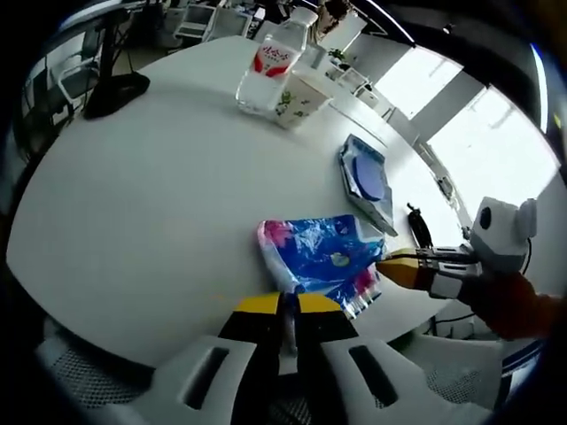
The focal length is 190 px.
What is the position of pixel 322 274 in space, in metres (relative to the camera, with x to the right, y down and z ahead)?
(0.026, 0.050, 0.142)

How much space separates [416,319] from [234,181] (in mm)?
321

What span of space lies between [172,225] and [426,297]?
0.392m

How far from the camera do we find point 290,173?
0.213m

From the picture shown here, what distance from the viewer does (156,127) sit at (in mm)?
146

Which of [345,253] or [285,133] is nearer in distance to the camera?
[345,253]

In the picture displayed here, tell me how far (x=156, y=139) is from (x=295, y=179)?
160 mm

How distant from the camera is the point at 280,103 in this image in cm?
23.8

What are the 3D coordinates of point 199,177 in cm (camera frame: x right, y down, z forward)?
(-7.8, -2.9, 14.9)

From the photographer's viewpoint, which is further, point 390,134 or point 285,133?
point 390,134

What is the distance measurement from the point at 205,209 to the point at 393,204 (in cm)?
34.7

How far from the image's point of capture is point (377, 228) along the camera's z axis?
0.835 feet

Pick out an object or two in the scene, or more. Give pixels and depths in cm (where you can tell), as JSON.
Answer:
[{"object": "printed paper cup", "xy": [299, 99], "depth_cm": 21.9}, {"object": "crinkly blue plastic pack", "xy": [319, 257], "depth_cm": 15.0}, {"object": "clear bottle", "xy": [264, 73]}]

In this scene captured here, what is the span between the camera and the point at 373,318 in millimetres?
166

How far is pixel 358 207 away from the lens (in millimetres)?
254

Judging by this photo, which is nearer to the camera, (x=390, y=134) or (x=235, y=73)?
(x=235, y=73)

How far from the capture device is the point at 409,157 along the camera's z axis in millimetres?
838

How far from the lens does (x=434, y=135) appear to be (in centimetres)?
208.5
